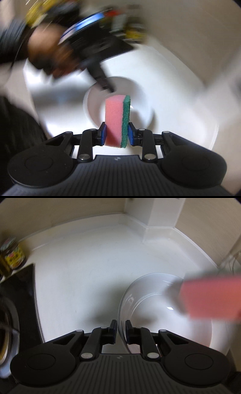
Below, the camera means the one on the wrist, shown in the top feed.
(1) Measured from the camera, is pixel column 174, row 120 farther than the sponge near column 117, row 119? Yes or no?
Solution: yes
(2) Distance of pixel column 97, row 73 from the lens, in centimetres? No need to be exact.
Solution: 20 cm
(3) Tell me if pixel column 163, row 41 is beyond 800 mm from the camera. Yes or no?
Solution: no
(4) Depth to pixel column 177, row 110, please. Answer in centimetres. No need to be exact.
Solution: 35 cm
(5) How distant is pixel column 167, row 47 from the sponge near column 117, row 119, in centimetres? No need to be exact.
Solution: 47 cm
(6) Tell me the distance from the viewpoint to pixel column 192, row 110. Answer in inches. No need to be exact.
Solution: 14 in
